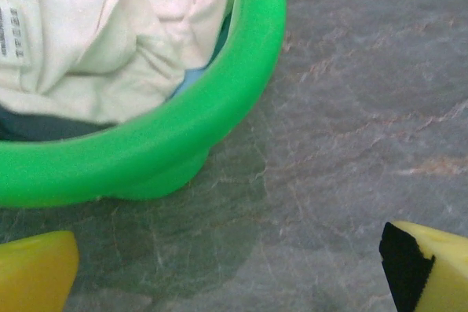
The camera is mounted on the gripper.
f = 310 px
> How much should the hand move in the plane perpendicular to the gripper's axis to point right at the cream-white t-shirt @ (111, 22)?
The move is 6.5 centimetres left and 4.9 centimetres up.
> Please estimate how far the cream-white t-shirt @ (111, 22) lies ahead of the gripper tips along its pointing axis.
Around 10.6 centimetres to go.
